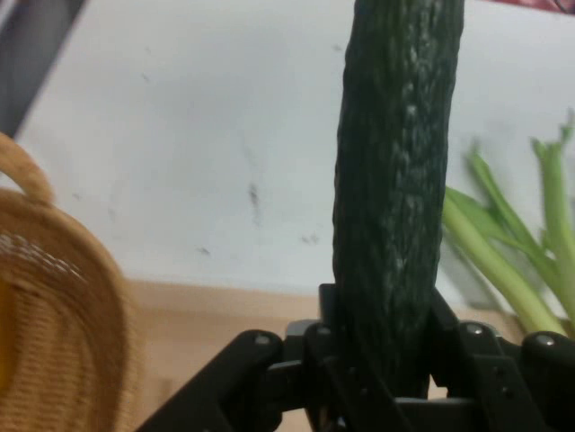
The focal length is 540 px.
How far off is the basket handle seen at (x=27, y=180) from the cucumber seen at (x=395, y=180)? ~27.7 cm
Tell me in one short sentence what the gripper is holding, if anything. The gripper is holding a dark green cucumber.
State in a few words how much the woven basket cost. Can't tell from the photo.
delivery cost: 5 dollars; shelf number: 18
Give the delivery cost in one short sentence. The delivery cost is 5 dollars.
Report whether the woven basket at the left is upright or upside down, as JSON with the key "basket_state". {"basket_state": "upright"}
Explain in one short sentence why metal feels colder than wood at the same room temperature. Metal conducts heat away from your skin faster than wood does.
